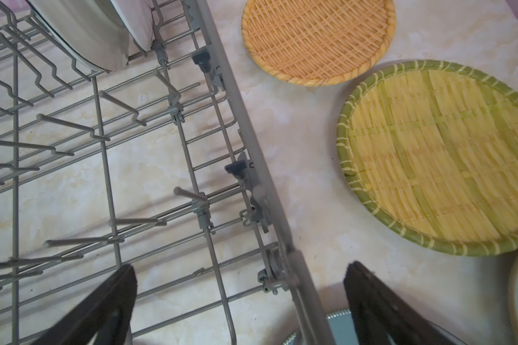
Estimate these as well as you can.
To land on the white plate @ (76, 10), should the yellow woven plate @ (443, 140) move up or down on screen? -> Up.
Answer right or left: where is the white plate @ (76, 10) relative to the yellow woven plate @ (443, 140) in the photo? -> Left.
